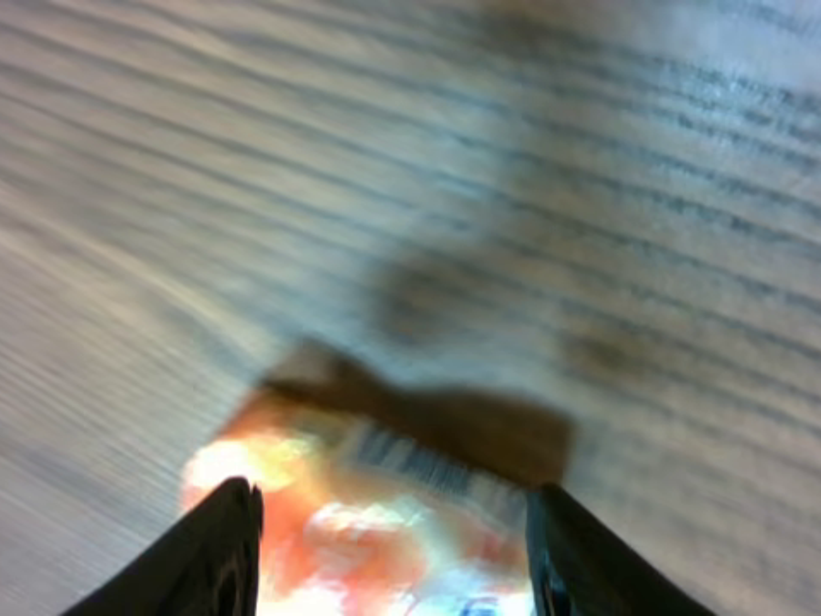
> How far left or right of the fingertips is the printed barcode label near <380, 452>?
0.2 in left
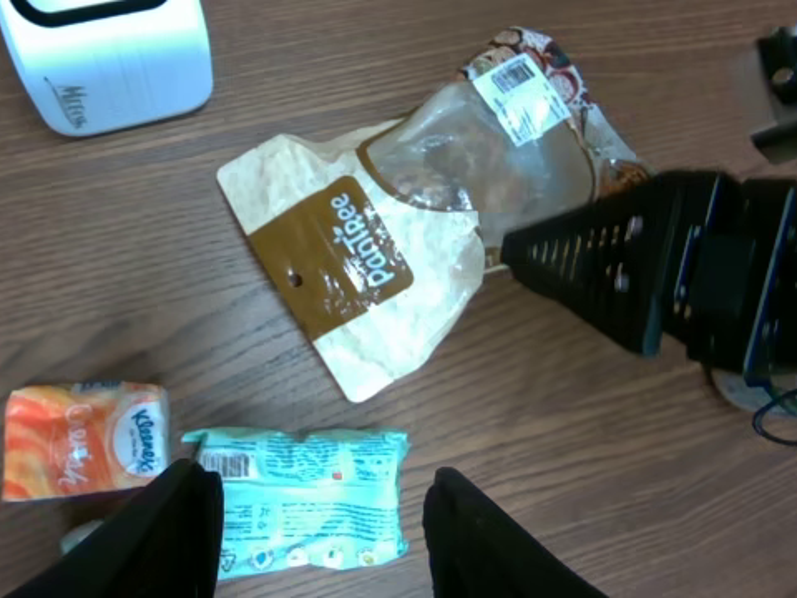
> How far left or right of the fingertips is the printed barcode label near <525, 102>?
4.6 in right
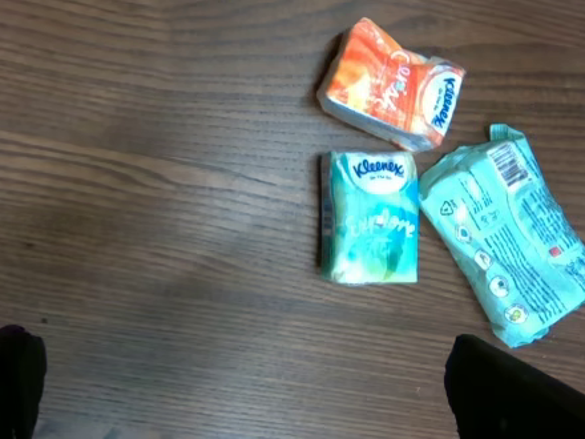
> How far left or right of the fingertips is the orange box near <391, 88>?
3.3 in right
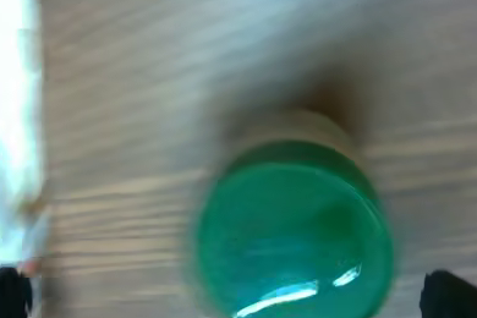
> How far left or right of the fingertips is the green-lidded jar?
0.6 in right
